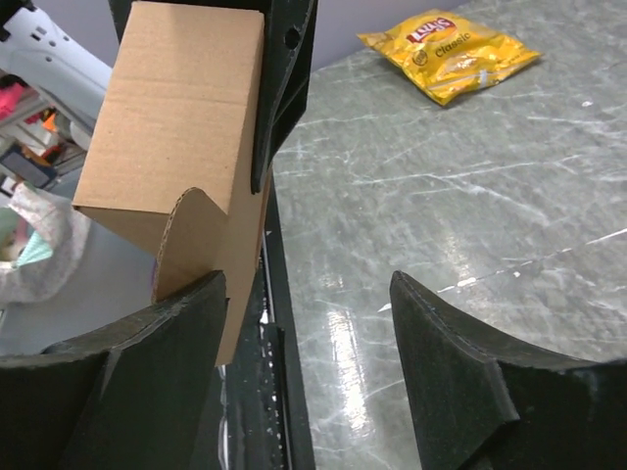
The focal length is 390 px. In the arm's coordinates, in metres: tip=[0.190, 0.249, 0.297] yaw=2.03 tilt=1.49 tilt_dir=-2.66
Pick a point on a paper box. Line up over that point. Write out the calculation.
Paper box: pixel (174, 132)
Spot straight below the gripper: (418, 412)
Offset right in the image: about -0.040 m
Offset up in the image: about 0.050 m
Image right, in the arm's axes = (cos(yaw), sin(yaw)) = (cos(2.03), sin(2.03)) = (-0.443, 0.896)
Image up, in the arm's axes = (-sin(yaw), cos(yaw)) = (-0.896, -0.443)
Move = offset right * image right + offset up * image up = -0.040 * (-0.443, 0.896) + 0.050 * (-0.896, -0.443) = (-0.027, -0.058) m
Target = tip + move = (0.190, 0.249) + (-0.027, -0.058) = (0.163, 0.191) m
Length of the move = sqrt((-0.027)^2 + (-0.058)^2) = 0.064 m
Lined up to begin with (within 0.02 m)? 0.064 >= 0.02, so no
